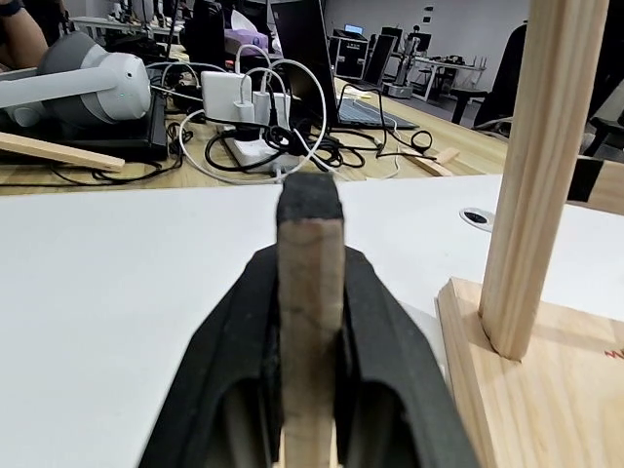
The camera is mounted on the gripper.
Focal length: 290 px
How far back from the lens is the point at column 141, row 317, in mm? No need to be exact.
~199 mm
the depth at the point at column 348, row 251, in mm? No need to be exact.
~83 mm
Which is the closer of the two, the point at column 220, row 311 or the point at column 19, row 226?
The point at column 220, row 311
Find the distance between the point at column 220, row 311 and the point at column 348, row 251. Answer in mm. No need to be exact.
~38 mm
